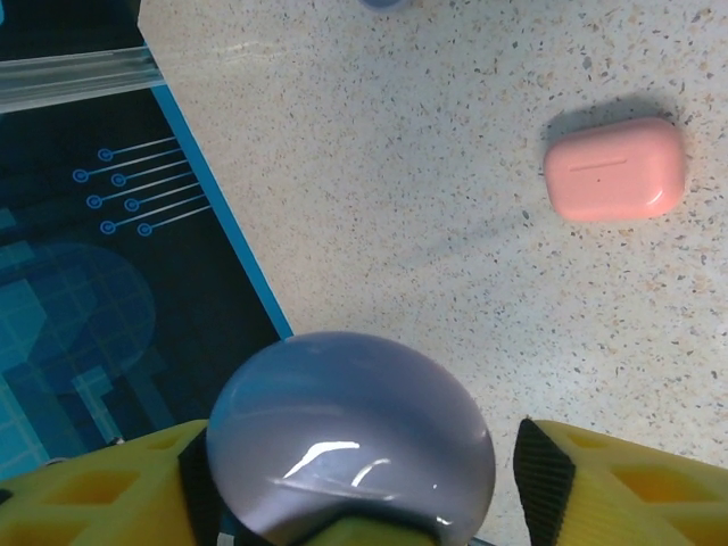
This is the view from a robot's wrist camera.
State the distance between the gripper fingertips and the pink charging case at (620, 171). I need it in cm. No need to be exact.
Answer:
17 cm
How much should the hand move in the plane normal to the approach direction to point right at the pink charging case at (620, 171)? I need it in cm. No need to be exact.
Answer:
11 cm right; 3 cm up
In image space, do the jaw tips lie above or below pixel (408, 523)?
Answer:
above
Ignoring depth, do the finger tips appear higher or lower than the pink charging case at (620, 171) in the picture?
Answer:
lower
